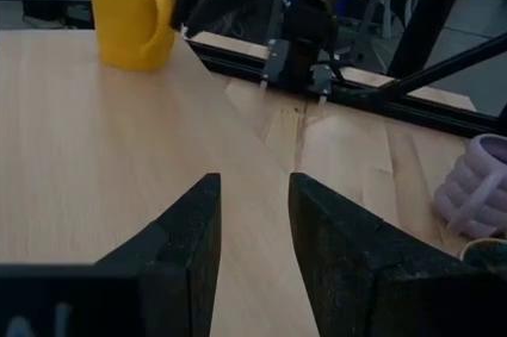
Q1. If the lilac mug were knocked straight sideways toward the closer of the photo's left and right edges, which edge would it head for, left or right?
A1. right

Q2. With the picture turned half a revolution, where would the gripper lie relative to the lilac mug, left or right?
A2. right

